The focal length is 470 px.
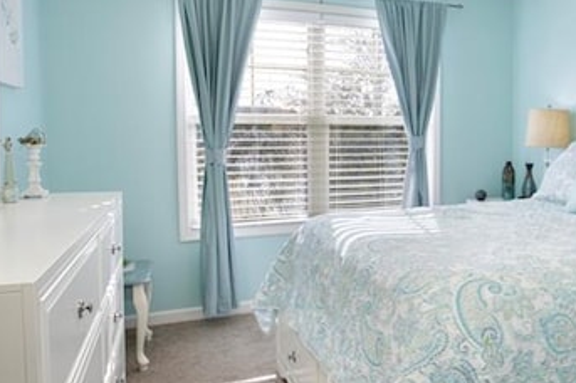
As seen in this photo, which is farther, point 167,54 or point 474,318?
point 167,54

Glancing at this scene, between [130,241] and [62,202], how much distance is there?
116 cm

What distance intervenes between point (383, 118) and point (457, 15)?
1.09m

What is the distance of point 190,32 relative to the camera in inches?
123

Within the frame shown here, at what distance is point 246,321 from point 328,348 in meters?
1.67

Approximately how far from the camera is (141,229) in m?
3.36

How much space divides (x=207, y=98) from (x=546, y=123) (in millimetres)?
2394

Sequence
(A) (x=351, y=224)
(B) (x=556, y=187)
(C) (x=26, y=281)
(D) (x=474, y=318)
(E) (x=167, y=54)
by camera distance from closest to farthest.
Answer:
(C) (x=26, y=281) → (D) (x=474, y=318) → (A) (x=351, y=224) → (B) (x=556, y=187) → (E) (x=167, y=54)

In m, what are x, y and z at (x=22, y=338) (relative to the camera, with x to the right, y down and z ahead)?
(-0.49, 0.27, 1.06)

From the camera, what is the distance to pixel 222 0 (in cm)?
312

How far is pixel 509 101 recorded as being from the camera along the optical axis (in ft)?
12.6

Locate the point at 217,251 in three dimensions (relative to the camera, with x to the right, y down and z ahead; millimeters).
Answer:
(-434, 373, 3323)

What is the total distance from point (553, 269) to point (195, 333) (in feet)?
7.93

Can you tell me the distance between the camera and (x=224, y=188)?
3.30 meters

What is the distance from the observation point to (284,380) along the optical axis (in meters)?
2.61

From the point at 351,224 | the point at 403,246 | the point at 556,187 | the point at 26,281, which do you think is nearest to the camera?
the point at 26,281

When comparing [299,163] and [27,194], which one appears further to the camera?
[299,163]

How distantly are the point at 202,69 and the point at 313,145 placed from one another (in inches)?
38.4

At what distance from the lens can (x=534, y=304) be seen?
128 centimetres

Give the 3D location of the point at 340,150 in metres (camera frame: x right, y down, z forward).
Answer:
(0.42, -0.33, 3.64)

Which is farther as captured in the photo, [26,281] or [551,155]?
[551,155]

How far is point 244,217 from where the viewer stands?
3542mm

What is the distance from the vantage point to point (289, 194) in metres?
3.60
